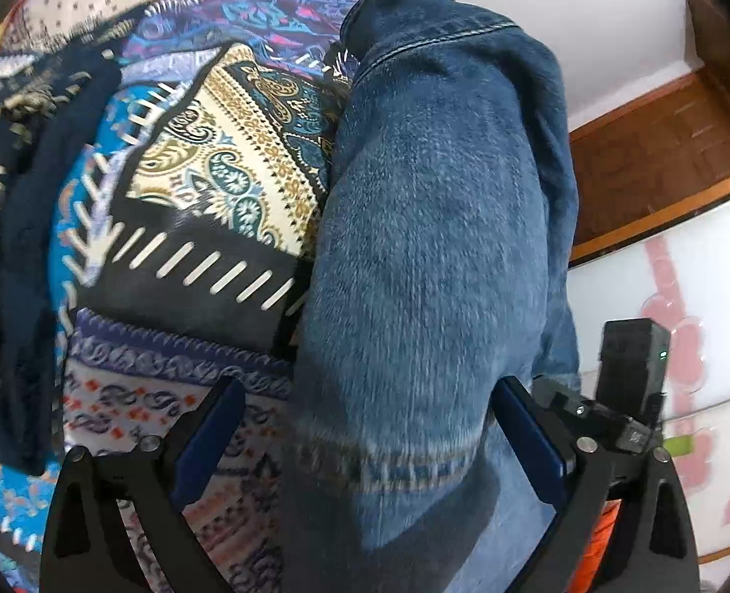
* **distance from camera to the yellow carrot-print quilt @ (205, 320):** Not in the image.
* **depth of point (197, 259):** 9 cm.
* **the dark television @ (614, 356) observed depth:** No dark television in view.
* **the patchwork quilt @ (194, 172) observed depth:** 9 cm.
